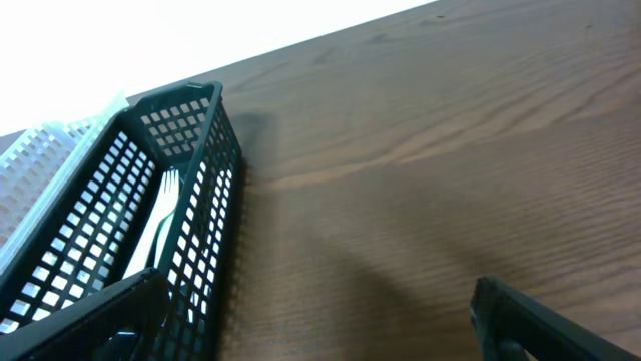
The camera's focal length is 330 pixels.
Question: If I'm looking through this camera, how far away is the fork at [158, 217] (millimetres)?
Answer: 322 mm.

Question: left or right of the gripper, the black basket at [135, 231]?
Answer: Left.

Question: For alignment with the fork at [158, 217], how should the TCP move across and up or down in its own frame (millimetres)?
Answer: 159 mm to the left, then 97 mm down.

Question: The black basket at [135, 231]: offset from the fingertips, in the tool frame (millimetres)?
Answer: 182 mm to the left, then 109 mm down, then 198 mm forward.

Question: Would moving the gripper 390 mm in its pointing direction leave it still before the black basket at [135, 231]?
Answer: No.

